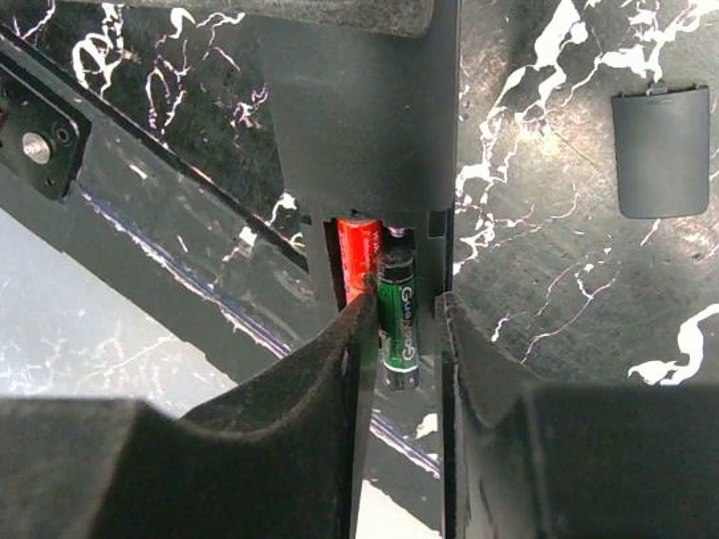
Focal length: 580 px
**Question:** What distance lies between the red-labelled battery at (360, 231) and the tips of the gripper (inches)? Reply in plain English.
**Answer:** Distance from the fingertips to the red-labelled battery at (360, 231): 1.2 inches.

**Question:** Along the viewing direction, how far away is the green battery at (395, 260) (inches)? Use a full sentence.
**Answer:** Seen from the camera, the green battery at (395, 260) lies at a depth of 5.2 inches.

